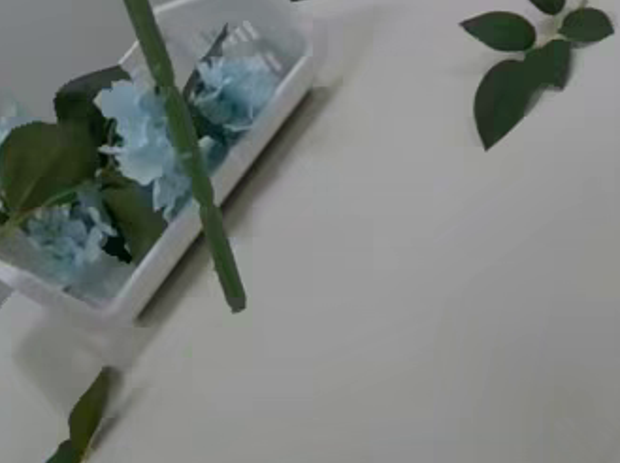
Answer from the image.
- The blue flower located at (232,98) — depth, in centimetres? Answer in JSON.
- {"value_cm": 70.2}
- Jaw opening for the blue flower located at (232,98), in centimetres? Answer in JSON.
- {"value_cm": 7.1}
